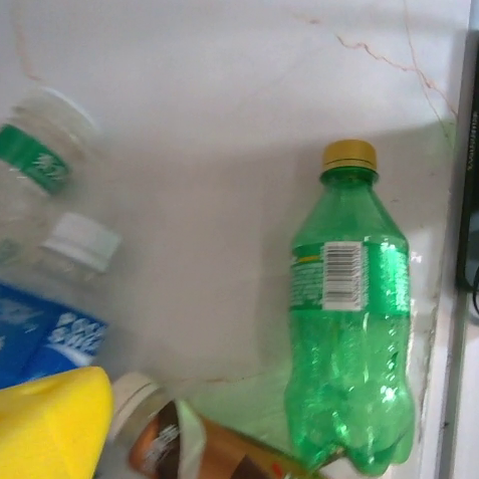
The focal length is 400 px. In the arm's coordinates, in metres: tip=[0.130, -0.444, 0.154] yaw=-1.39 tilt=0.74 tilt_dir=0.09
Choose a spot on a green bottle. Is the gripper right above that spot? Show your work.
Green bottle: pixel (348, 397)
Spot straight below the gripper: (287, 372)
Offset right in the image: about 0.026 m
Offset up in the image: about -0.010 m
Image right, in the arm's axes = (cos(yaw), sin(yaw)) = (cos(-1.39), sin(-1.39)) = (0.180, -0.984)
Image up, in the arm's axes = (-sin(yaw), cos(yaw)) = (0.984, 0.180)
Move = offset right * image right + offset up * image up = 0.026 * (0.180, -0.984) + (-0.010) * (0.984, 0.180) = (-0.005, -0.027) m
Target = tip + move = (0.130, -0.444) + (-0.005, -0.027) = (0.125, -0.471) m
Distance to move = sqrt((-0.005)^2 + (-0.027)^2) = 0.027 m
Lined up (within 0.02 m)? 0.027 >= 0.02, so no
